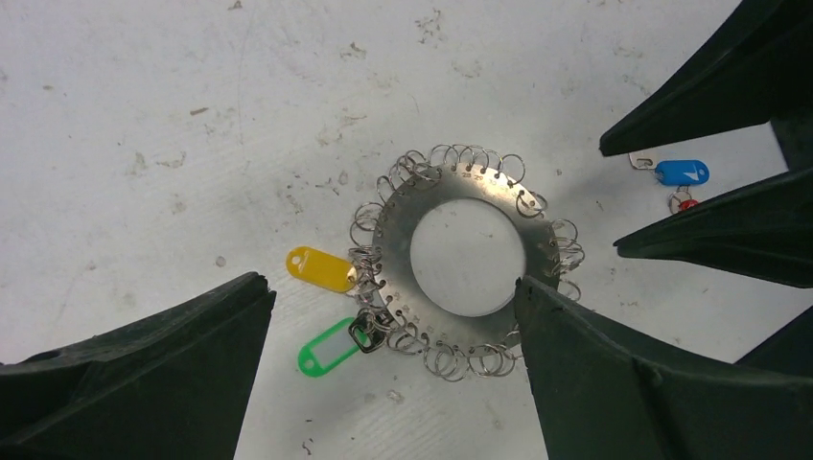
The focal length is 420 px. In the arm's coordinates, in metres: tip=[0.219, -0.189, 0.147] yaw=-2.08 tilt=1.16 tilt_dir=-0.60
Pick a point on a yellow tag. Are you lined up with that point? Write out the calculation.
Yellow tag: at (317, 267)
Spot straight below the gripper: (360, 312)
Gap right in the picture: about -0.030 m
Gap up in the picture: about 0.029 m
Picture right, in the arm's axes = (cos(yaw), sin(yaw)) = (cos(-2.08), sin(-2.08)) = (-0.487, -0.873)
Picture up, in the arm's axes = (-sin(yaw), cos(yaw)) = (0.873, -0.487)
Move = gap right * picture right + gap up * picture up = -0.030 * (-0.487, -0.873) + 0.029 * (0.873, -0.487) = (0.040, 0.012) m
Target = tip + move = (0.219, -0.189) + (0.040, 0.012) = (0.259, -0.177) m
Length of the move = sqrt(0.040^2 + 0.012^2) = 0.042 m
Lined up (within 0.02 m)? 0.042 >= 0.02, so no
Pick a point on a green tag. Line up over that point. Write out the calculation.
Green tag: at (331, 347)
Spot straight below the gripper: (360, 312)
Gap right in the picture: about -0.018 m
Gap up in the picture: about -0.023 m
Picture right, in the arm's axes = (cos(yaw), sin(yaw)) = (cos(-2.08), sin(-2.08)) = (-0.487, -0.873)
Picture up, in the arm's axes = (-sin(yaw), cos(yaw)) = (0.873, -0.487)
Move = gap right * picture right + gap up * picture up = -0.018 * (-0.487, -0.873) + (-0.023) * (0.873, -0.487) = (-0.011, 0.027) m
Target = tip + move = (0.219, -0.189) + (-0.011, 0.027) = (0.208, -0.162) m
Length of the move = sqrt((-0.011)^2 + 0.027^2) = 0.029 m
Lined up before moving (within 0.02 m)? 0.029 >= 0.02, so no
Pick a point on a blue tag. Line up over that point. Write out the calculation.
Blue tag: at (676, 172)
Spot straight below the gripper: (360, 312)
Gap right in the picture: about 0.258 m
Gap up in the picture: about 0.119 m
Picture right, in the arm's axes = (cos(yaw), sin(yaw)) = (cos(-2.08), sin(-2.08)) = (-0.487, -0.873)
Picture up, in the arm's axes = (-sin(yaw), cos(yaw)) = (0.873, -0.487)
Move = gap right * picture right + gap up * picture up = 0.258 * (-0.487, -0.873) + 0.119 * (0.873, -0.487) = (-0.022, -0.283) m
Target = tip + move = (0.219, -0.189) + (-0.022, -0.283) = (0.197, -0.472) m
Length of the move = sqrt((-0.022)^2 + (-0.283)^2) = 0.284 m
Lined up before moving (within 0.02 m)? 0.284 >= 0.02, so no
